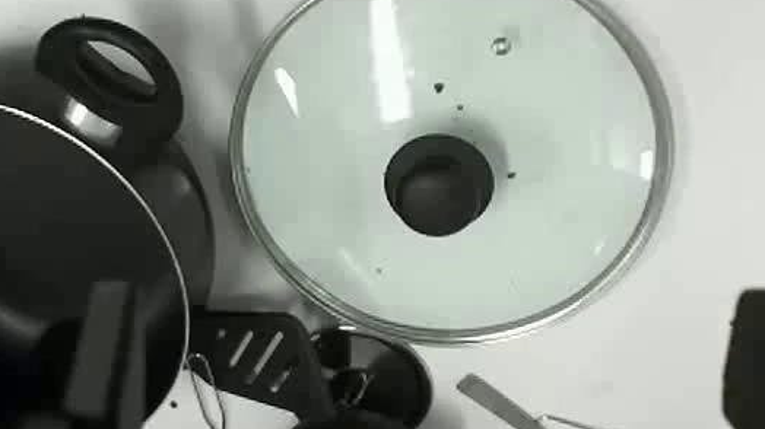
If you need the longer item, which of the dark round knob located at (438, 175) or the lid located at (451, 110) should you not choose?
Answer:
The dark round knob.
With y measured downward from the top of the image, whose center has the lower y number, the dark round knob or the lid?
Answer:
The lid.
